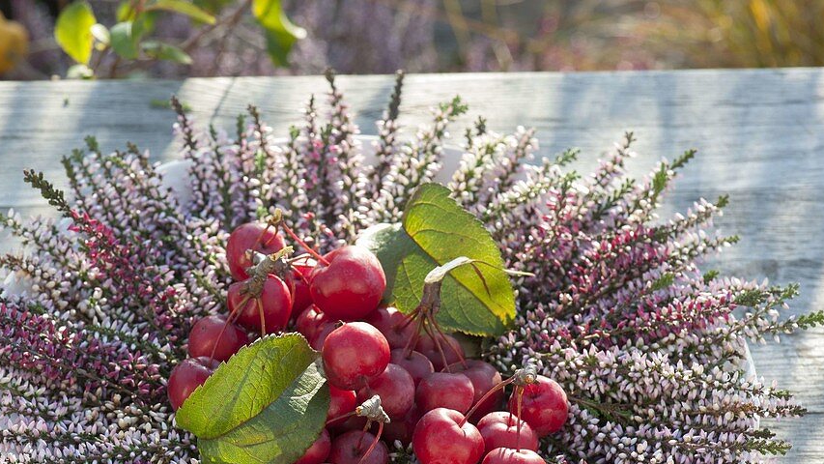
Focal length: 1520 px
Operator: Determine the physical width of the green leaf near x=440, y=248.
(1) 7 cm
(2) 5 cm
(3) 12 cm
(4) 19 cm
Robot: (2) 5 cm
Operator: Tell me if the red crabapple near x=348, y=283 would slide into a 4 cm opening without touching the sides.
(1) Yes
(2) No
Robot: (1) Yes
